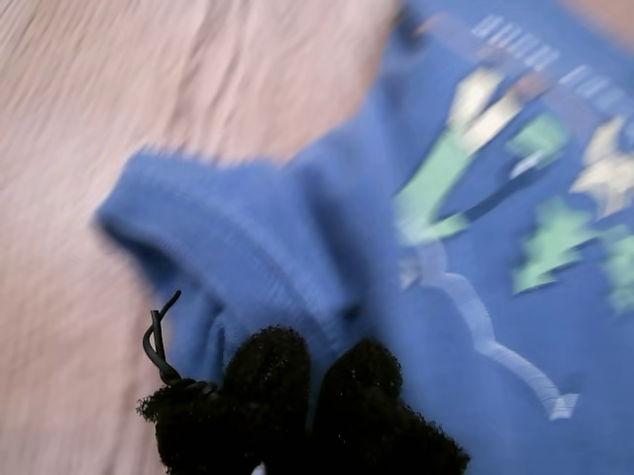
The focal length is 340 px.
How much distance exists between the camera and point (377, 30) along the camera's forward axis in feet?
0.550

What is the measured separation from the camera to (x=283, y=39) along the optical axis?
15.4 centimetres

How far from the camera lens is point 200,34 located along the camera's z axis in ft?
0.490

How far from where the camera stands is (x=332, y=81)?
15.7 centimetres
